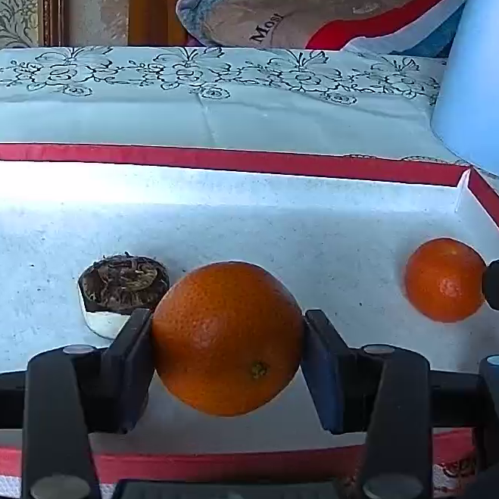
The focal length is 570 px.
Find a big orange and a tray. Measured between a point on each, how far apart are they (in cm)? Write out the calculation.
Big orange: at (226, 338), depth ≈ 12.9 cm
Tray: at (204, 161), depth ≈ 32.6 cm
Gap in the image plane ≈ 5.1 cm
Depth gap = 32.6 - 12.9 = 19.7 cm
Total distance = √(gap in the image plane² + depth gap²) = √(5.1² + 19.7²) = 20.3 cm
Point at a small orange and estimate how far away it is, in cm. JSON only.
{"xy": [445, 280], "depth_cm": 25.1}
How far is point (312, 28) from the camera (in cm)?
106.2
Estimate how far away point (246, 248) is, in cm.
30.2
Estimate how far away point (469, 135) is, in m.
0.433
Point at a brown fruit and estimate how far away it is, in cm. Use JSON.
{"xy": [123, 291], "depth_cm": 23.1}
